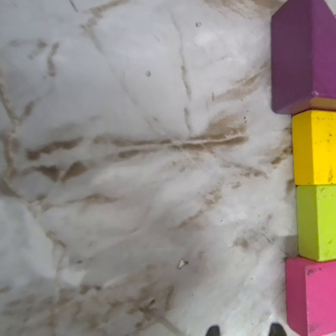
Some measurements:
Along the viewing direction, how far away is the purple triangle @ (316,57) (cm)?
Somewhere near 10.0 cm.
In this picture, how far from the camera is the spot at pixel (33,158) (cm)?
It's roughly 11.1 cm from the lens.
What's the distance to the spot at pixel (155,115) from the camera position (cm)?
Maybe 11.9 cm.
